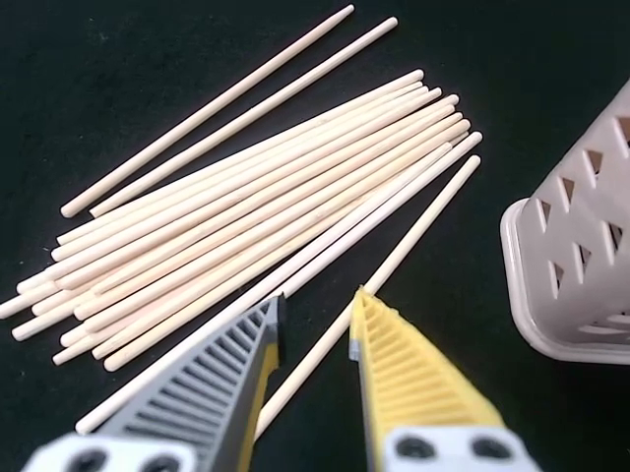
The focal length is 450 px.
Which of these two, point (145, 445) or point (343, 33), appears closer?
point (145, 445)

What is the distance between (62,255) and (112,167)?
0.05m

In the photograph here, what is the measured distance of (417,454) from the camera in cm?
7.6

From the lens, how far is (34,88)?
22.7cm

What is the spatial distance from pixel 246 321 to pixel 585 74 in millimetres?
237

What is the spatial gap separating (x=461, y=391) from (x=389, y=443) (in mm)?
23

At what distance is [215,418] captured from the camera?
8.5cm

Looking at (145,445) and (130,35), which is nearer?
(145,445)

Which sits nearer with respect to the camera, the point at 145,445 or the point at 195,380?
the point at 145,445

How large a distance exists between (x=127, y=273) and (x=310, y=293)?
7.5 centimetres

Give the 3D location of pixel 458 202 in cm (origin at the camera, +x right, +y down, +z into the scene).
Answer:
(7.1, -1.3, 20.6)

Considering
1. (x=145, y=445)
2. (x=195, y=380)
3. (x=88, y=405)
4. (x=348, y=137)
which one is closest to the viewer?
(x=145, y=445)

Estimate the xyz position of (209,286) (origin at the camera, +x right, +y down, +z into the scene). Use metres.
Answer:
(-0.038, 0.023, 0.181)

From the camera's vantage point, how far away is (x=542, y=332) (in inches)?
6.79

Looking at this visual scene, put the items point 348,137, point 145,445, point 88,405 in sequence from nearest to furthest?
point 145,445, point 88,405, point 348,137

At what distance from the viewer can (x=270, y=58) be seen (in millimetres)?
242

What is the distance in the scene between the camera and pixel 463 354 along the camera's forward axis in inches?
6.93

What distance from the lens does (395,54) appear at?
24.6 cm

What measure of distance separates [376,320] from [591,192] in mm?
81

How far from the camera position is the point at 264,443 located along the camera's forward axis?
0.527 ft

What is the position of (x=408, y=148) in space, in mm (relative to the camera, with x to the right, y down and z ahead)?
(49, -38, 210)

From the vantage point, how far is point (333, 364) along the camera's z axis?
0.17m

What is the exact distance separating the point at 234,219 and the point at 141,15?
5.69 inches
